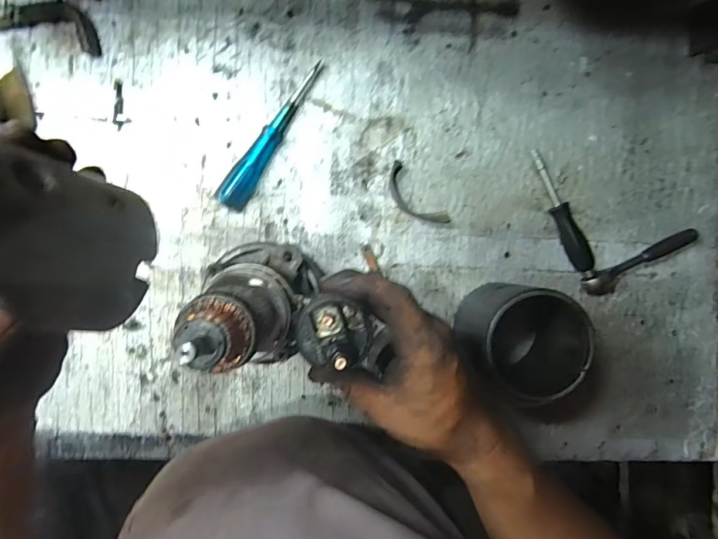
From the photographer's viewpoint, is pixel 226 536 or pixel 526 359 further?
pixel 526 359

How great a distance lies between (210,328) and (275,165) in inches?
12.72

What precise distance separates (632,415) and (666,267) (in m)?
0.192

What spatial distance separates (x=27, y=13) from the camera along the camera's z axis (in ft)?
1.554

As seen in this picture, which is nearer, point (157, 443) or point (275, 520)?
point (275, 520)

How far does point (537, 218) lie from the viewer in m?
0.514

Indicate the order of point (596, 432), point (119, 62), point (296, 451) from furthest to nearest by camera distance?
1. point (596, 432)
2. point (119, 62)
3. point (296, 451)

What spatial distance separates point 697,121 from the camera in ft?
1.703

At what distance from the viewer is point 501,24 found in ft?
1.659

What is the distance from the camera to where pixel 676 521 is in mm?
1243

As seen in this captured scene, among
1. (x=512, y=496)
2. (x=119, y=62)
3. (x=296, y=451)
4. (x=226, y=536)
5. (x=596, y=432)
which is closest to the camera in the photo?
(x=226, y=536)

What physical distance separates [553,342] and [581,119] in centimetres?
26.8

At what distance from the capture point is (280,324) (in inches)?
12.24

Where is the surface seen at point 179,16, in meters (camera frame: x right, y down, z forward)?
(-0.207, -0.292, 0.490)

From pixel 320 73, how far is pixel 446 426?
408mm

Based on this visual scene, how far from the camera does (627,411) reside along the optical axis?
537 mm

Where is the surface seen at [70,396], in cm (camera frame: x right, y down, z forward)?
(-33.8, 14.8, 49.6)

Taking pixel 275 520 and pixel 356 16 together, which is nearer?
pixel 275 520

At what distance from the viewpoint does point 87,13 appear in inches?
19.07

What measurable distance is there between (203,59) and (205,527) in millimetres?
473

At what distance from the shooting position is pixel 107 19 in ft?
1.598

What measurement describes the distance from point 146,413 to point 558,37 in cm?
66.3

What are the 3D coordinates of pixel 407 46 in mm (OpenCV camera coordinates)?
(57, -264, 501)
